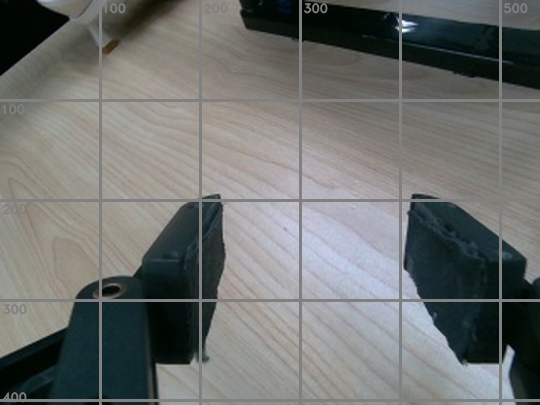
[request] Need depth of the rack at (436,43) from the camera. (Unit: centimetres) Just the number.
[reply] 21.1
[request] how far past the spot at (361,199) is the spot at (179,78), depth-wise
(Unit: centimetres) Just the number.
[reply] 12.5
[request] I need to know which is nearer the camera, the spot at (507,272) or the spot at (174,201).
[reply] spot at (507,272)
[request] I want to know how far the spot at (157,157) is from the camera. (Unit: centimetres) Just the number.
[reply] 26.4
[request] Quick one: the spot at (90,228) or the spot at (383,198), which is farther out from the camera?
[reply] spot at (90,228)
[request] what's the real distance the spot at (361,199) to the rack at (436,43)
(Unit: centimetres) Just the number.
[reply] 10.8
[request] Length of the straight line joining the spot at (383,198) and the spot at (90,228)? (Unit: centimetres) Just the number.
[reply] 19.1
